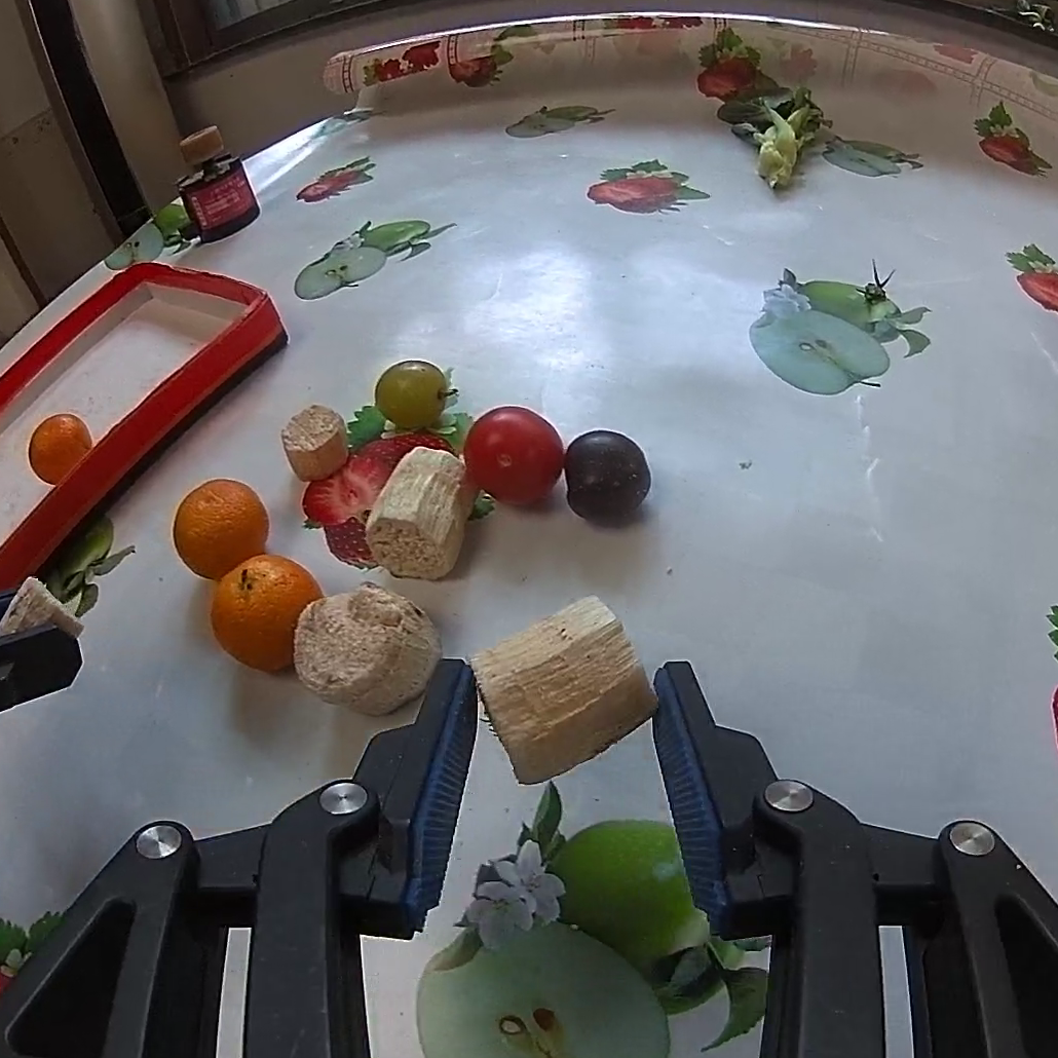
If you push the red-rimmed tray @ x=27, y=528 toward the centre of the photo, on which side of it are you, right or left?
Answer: left
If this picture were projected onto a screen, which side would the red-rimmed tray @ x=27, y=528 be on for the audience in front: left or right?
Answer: left
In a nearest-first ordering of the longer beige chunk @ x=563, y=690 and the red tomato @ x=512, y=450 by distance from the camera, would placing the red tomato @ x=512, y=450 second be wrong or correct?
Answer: correct
